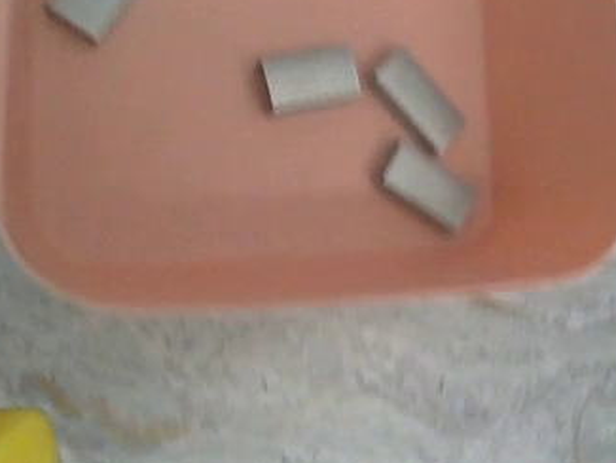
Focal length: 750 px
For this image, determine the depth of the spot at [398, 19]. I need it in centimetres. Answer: 19.0 centimetres
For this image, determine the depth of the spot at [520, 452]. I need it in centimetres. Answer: 20.0 centimetres
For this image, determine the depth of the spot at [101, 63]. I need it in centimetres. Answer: 16.2 centimetres
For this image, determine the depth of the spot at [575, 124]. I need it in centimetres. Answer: 17.4 centimetres
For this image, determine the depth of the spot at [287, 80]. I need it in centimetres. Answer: 17.2 centimetres
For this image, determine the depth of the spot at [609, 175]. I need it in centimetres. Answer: 16.6 centimetres
